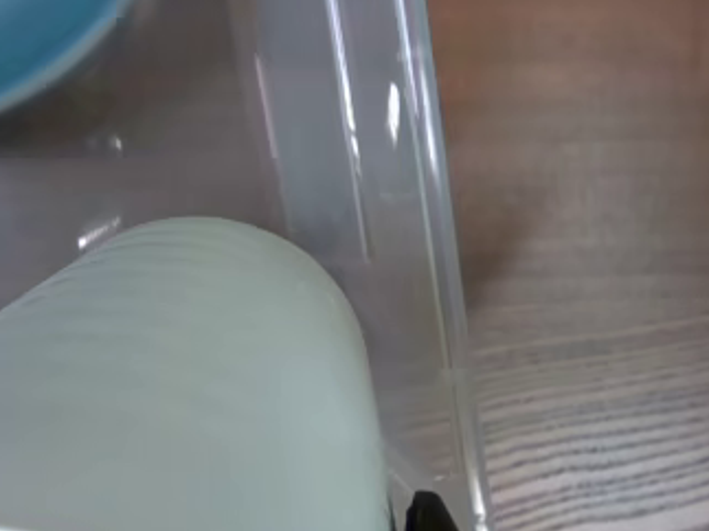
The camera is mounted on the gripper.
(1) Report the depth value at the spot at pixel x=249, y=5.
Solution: 0.288 m
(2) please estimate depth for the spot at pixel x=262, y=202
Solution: 0.298 m
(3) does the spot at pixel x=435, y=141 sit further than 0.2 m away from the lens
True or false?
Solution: true
